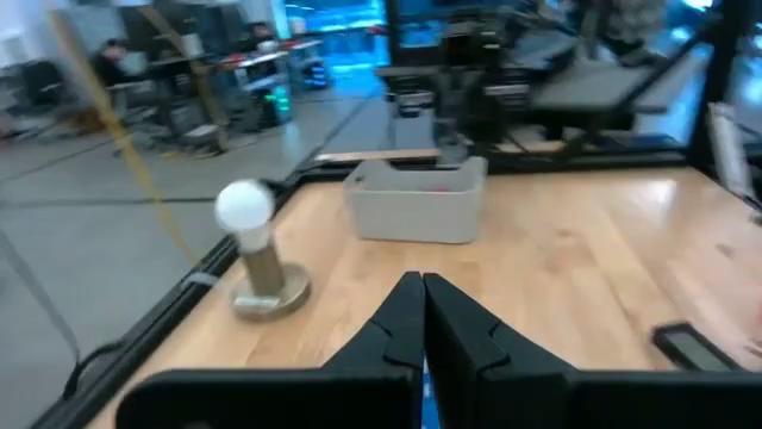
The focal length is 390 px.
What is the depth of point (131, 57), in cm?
374.0
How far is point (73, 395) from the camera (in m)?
0.369
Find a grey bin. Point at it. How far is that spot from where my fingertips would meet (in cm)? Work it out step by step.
Where the fingertips would meet: pixel (419, 285), depth: about 11.0 cm
Grey bin: pixel (411, 206), depth: about 52.5 cm
Ahead = object depth - fingertip depth = 52.5 - 11.0 = 41.5 cm
Right of the fingertips: about 2.7 cm
Down from the fingertips: about -3.5 cm
Total distance = sqrt(ahead^2 + right^2 + down^2) = sqrt(41.5^2 + 2.7^2 + (-3.5)^2) = 41.7 cm
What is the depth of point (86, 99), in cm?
501.8
